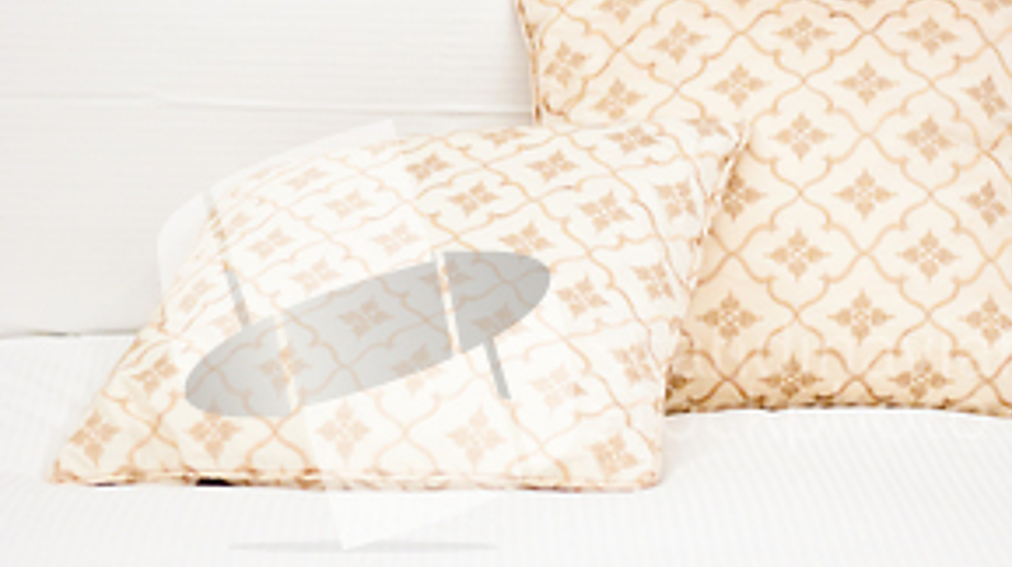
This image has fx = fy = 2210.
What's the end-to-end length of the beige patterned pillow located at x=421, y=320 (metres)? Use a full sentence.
The longest side of the beige patterned pillow located at x=421, y=320 is approximately 0.51 m.
